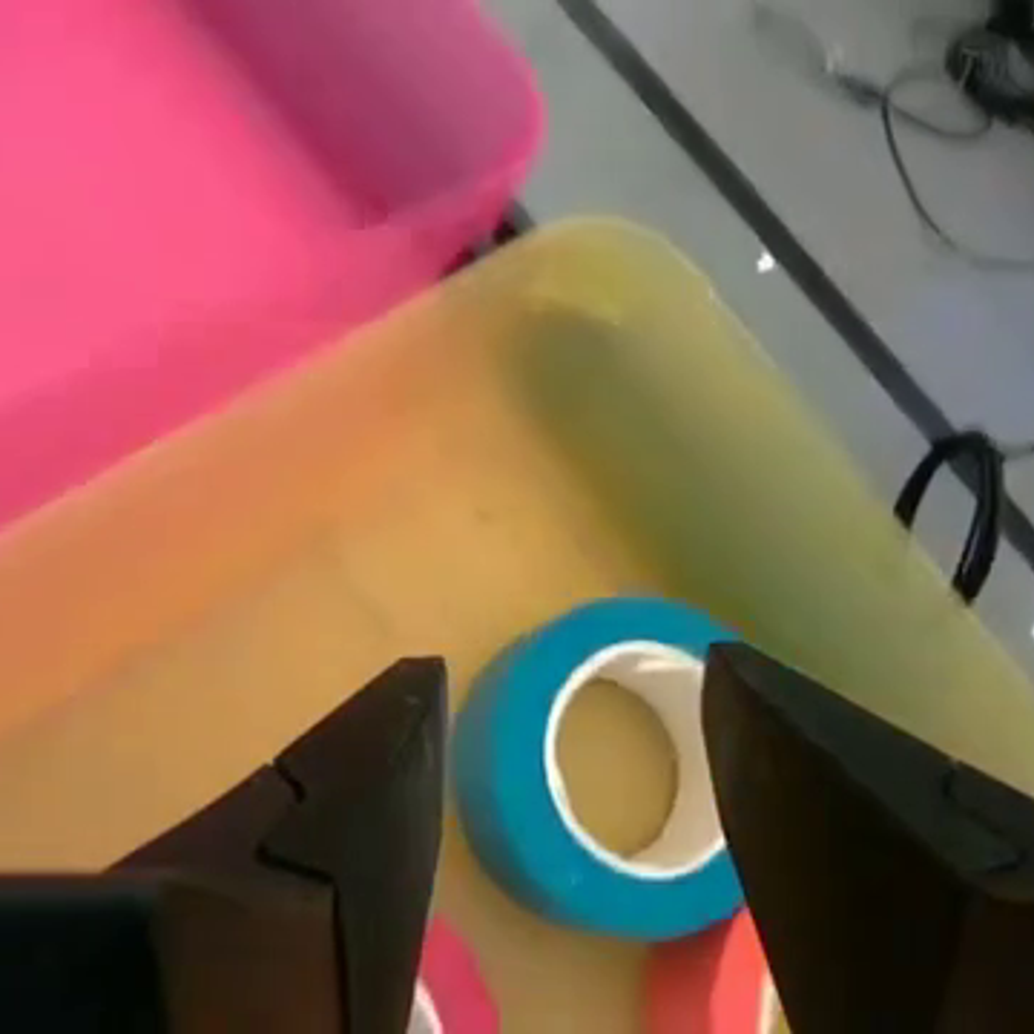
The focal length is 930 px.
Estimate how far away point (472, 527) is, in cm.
20.5
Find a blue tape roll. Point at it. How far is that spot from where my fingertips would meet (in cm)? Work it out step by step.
Where the fingertips would meet: pixel (574, 680), depth ~ 10.9 cm
Blue tape roll: pixel (532, 845), depth ~ 16.2 cm
Forward = object depth - fingertip depth = 16.2 - 10.9 = 5.3 cm
Right of the fingertips ~ -0.2 cm
Down from the fingertips ~ 3.8 cm
Total distance = sqrt(forward**2 + right**2 + down**2) = sqrt(5.3**2 + (-0.2)**2 + 3.8**2) = 6.5 cm
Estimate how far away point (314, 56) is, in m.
0.192
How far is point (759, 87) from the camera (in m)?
1.590
